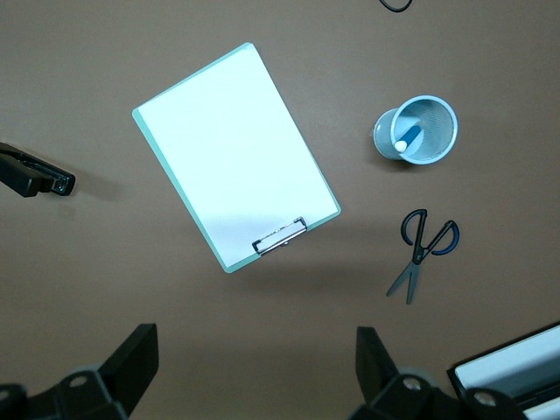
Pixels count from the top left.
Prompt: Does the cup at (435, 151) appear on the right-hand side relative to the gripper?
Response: yep

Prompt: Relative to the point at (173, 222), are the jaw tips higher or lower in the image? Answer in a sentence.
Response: In the image, the jaw tips appear lower than the point at (173, 222).

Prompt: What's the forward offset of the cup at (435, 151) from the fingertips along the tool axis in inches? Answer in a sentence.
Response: The cup at (435, 151) lies ahead of the gripper tips, along the gripper axis, by 12.6 in.

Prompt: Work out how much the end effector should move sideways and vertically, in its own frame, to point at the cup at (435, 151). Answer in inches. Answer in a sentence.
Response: Move the gripper 9.0 in to the right and 4.2 in up.

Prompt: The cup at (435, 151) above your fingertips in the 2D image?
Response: Yep.

